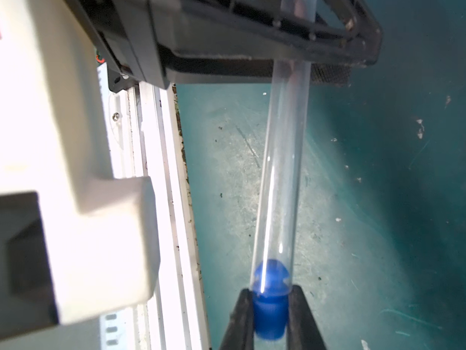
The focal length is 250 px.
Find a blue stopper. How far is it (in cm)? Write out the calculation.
Location: (270, 298)
Opposite edges: (253, 299), (287, 299)
Size in the image = 287 - 253 = 34 px
Actual size ≈ 1.2 cm
Distance = focal length × actual size / size in the image = 250 × 1.2 / 34 = 8.8 cm
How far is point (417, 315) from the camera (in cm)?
16.0
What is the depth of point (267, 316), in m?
0.085
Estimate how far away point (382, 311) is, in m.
0.168
